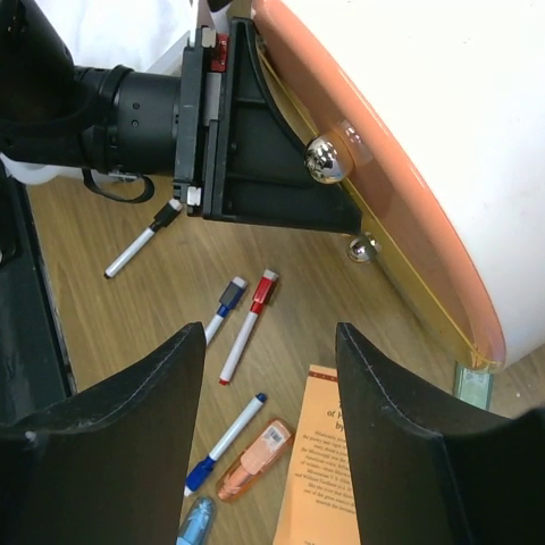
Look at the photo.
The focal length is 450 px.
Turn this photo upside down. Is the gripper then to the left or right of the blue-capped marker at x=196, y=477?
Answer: left
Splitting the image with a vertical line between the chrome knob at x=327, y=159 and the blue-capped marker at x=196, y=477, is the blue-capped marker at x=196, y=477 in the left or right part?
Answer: left
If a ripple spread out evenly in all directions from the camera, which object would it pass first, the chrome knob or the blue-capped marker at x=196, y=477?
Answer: the chrome knob
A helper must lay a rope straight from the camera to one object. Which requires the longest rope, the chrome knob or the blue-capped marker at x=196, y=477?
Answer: the blue-capped marker
